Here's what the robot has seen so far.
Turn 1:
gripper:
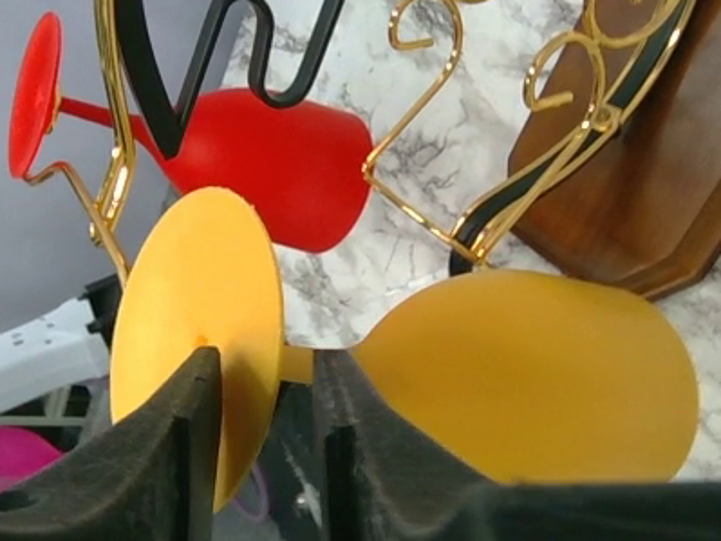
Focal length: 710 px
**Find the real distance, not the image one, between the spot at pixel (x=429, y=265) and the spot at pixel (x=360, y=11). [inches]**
~9 inches

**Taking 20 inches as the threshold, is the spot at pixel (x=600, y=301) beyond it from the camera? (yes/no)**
no

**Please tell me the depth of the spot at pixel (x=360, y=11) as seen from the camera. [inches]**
~24 inches

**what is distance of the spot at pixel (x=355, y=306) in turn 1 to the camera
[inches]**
~22 inches

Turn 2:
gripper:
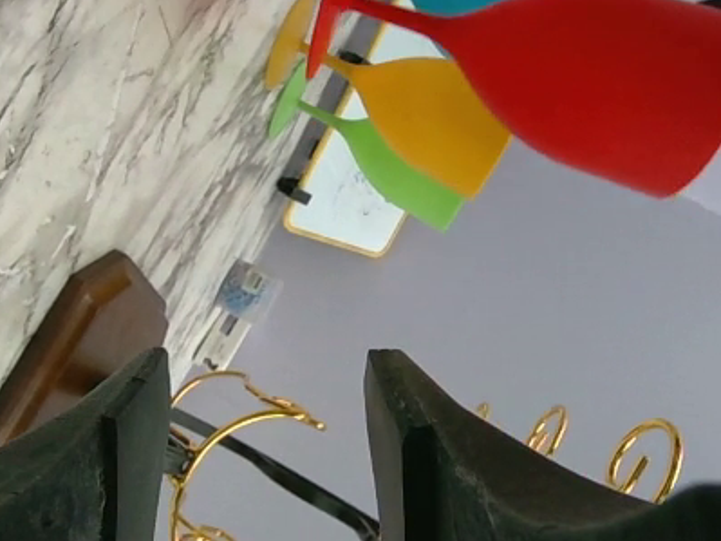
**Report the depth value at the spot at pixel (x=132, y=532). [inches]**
~4 inches

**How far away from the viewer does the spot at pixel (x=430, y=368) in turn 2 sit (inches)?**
~35 inches

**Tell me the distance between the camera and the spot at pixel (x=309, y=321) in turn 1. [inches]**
~24 inches

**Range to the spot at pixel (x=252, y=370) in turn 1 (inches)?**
~5 inches

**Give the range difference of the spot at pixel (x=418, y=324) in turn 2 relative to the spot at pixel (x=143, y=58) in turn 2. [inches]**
~24 inches

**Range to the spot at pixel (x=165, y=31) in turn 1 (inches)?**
~31 inches

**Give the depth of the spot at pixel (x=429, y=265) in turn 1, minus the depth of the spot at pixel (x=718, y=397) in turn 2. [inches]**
-17 inches

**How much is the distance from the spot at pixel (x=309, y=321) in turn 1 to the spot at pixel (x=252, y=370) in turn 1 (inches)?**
~19 inches

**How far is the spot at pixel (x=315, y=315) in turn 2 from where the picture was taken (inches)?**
~35 inches

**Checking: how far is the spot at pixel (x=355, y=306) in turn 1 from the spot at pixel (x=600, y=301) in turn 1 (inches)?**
~13 inches

